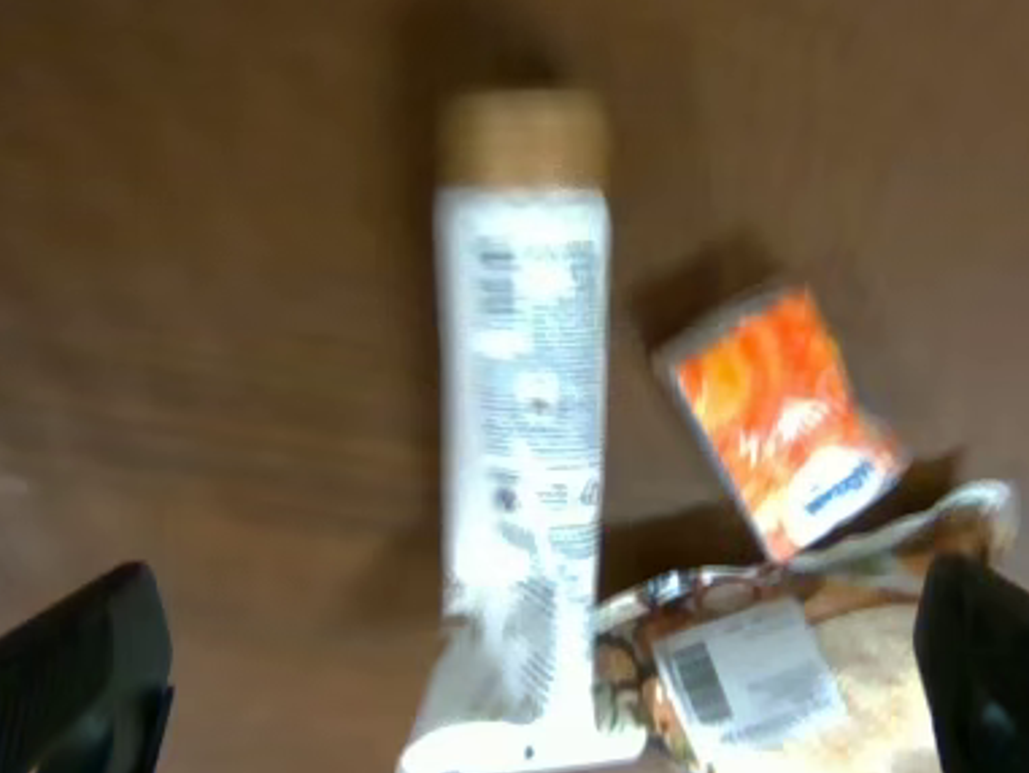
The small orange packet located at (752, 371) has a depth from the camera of 10.7in.
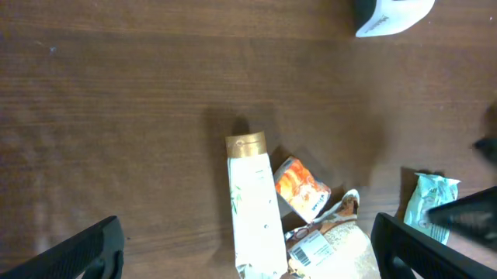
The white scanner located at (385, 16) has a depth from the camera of 12.4in.
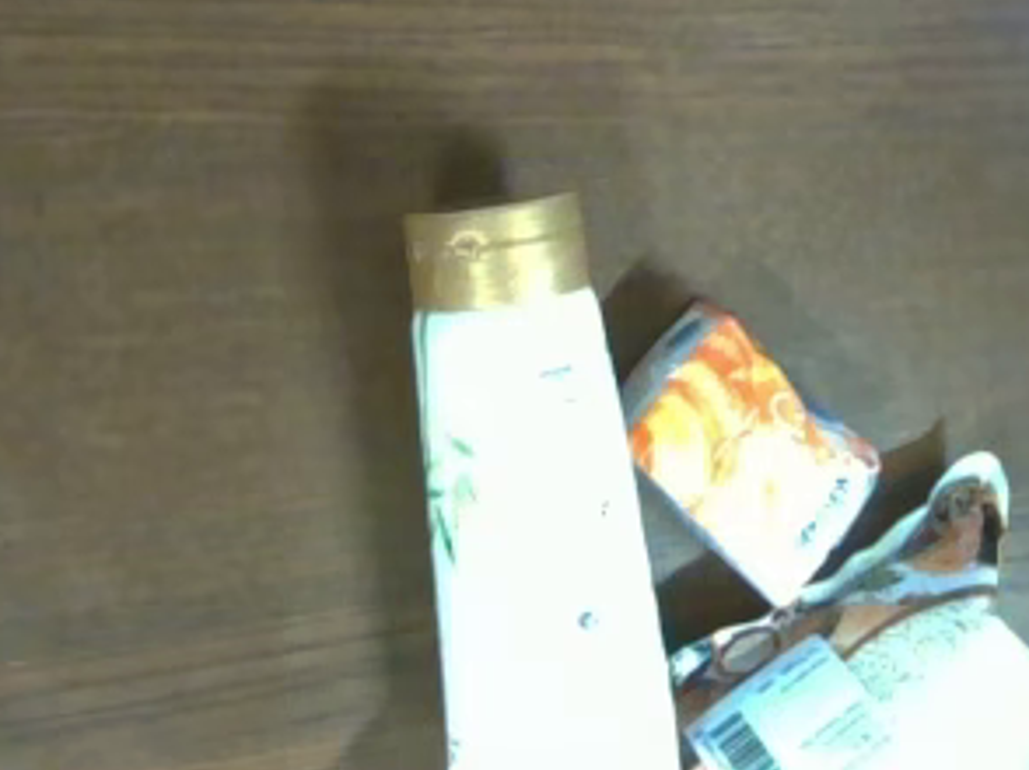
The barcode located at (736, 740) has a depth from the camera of 12.6in.
